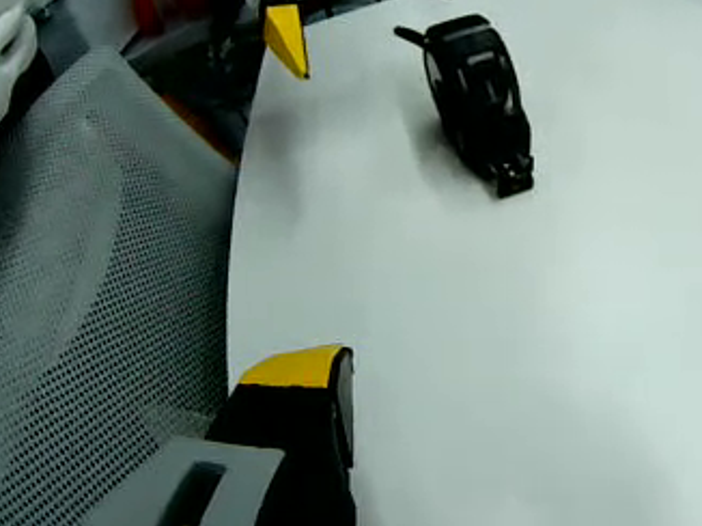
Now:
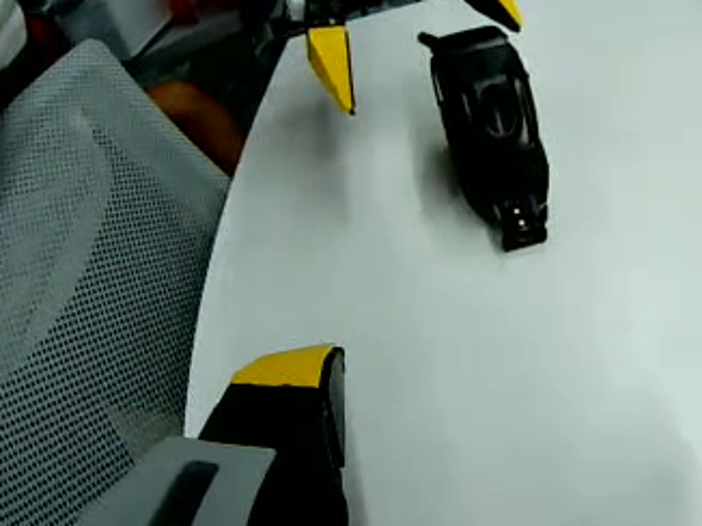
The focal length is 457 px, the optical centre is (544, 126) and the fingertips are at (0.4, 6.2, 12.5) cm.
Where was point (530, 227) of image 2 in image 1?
[520, 176]
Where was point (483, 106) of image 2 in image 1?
[476, 78]
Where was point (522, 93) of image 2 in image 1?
[506, 67]
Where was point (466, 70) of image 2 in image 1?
[458, 50]
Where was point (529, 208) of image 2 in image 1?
[516, 162]
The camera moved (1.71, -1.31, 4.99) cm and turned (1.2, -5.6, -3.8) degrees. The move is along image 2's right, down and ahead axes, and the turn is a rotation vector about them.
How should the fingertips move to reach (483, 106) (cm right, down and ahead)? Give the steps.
Same point in image 1: (476, 78)
Lens distortion: small
Corrected for the turn = (476, 78) rotated by (-1.2, 5.6, 3.8) degrees = (524, 85)
Parallax in x = 524 − 483 = 41 px
Pixels from centre = 524 − 544 = -20 px
Depth = (focal length × move right − pixels from centre × move ahead) / parallax = (457 × 1.71 − (-20) × 4.99) / 41 = (781.47 − (-99.8)) / 41 = 881.27 / 41 = 21.5 cm
Right of the camera = (x − centre x) × depth / focal length = (483 − 544) × 21.5 / 457 = -2.9 cm
Down from the camera = (y − centre y) × depth / focal length = (106 − 126) × 21.5 / 457 = -0.9 cm
From the fingertips = (right, down, depth) − fingertips = (-2.9, -0.9, 21.5) − (0.4, 6.2, 12.5) = (-3.3, -7.1, 9.0) cm
Between the fingers? no
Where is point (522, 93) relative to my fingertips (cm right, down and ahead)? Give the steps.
Same point in image 1: (506, 67)
Lens distortion: small
Corrected for the turn = (506, 67) rotated by (-1.2, 5.6, 3.8) degrees = (554, 76)
Parallax in x = 554 − 522 = 32 px
Pixels from centre = 554 − 544 = 10 px
Depth = (focal length × move right − pixels from centre × move ahead) / parallax = (457 × 1.71 − 10 × 4.99) / 32 = (781.47 − 49.9) / 32 = 731.57 / 32 = 22.9 cm
Right of the camera = (x − centre x) × depth / focal length = (522 − 544) × 22.9 / 457 = -1.1 cm
Down from the camera = (y − centre y) × depth / focal length = (93 − 126) × 22.9 / 457 = -1.7 cm
From the fingertips = (right, down, depth) − fingertips = (-1.1, -1.7, 22.9) − (0.4, 6.2, 12.5) = (-1.5, -7.9, 10.4) cm
Between the fingers? no
